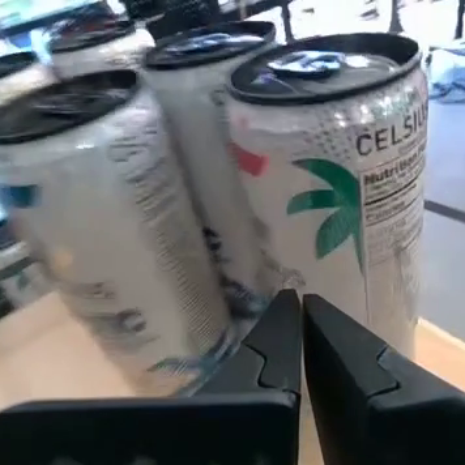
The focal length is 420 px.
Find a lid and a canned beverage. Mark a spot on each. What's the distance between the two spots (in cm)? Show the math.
Lid: pixel (323, 69), depth ≈ 11.1 cm
Canned beverage: pixel (327, 106), depth ≈ 10.0 cm
Gap in the image plane ≈ 1.3 cm
Depth gap = 11.1 - 10.0 = 1.1 cm
Straight-line distance = sqrt(gap in the image plane^2 + depth gap^2) = sqrt(1.3^2 + 1.1^2) = 1.7 cm
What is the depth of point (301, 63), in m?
0.118
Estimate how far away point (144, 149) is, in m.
0.129
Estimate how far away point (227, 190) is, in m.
0.164
